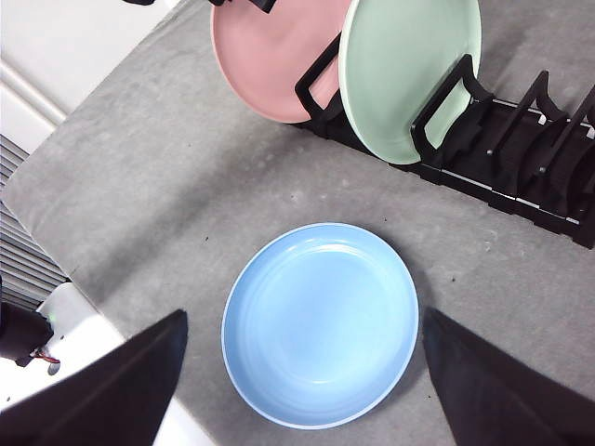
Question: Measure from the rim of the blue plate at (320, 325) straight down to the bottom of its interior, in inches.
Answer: 1

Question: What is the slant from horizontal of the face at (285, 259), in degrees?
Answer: 25

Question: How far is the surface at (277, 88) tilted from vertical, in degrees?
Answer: 41

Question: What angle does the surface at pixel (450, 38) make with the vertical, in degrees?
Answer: 12

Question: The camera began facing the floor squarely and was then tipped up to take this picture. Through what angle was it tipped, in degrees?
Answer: 37

